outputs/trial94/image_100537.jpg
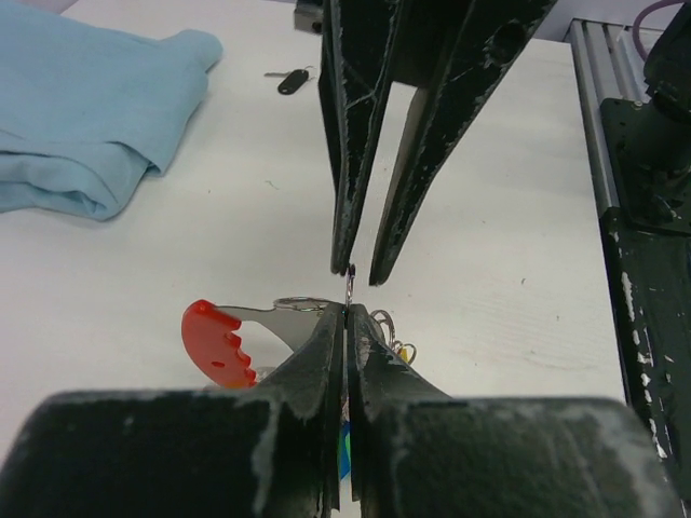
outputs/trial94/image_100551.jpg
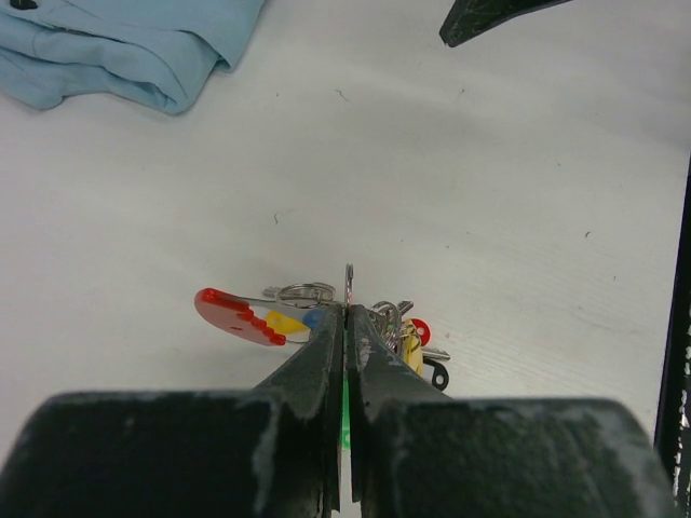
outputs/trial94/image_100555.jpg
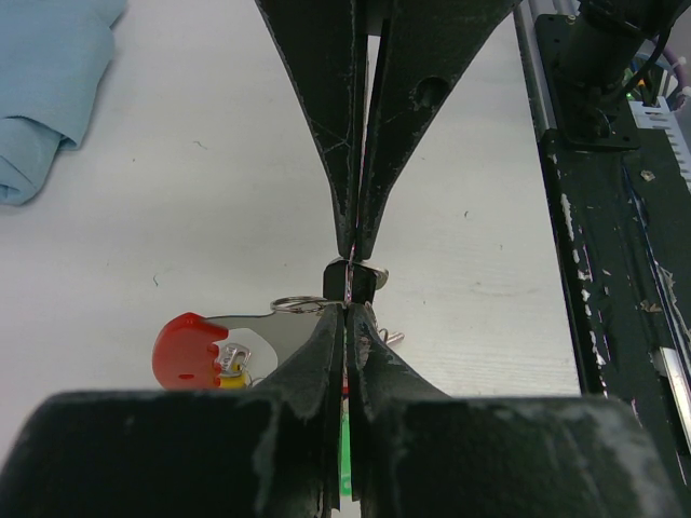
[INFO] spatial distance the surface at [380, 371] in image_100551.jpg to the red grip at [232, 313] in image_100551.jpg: 0.120 metres
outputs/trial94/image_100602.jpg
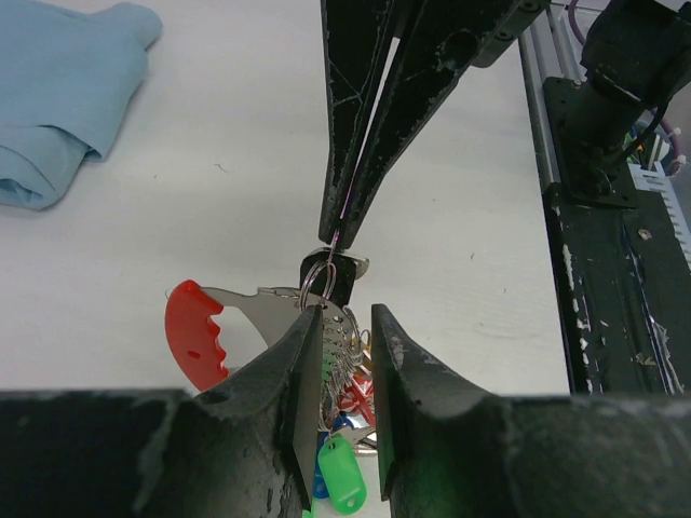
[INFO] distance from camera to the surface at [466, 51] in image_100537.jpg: 0.102 metres
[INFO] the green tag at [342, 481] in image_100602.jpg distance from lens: 0.241 metres
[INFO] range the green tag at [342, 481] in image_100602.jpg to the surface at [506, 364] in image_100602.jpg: 0.146 metres
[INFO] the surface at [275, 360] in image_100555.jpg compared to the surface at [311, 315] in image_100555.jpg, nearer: the surface at [311, 315] in image_100555.jpg
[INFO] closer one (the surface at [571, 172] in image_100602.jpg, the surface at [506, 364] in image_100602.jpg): the surface at [506, 364] in image_100602.jpg
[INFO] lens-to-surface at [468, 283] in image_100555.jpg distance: 0.318 metres
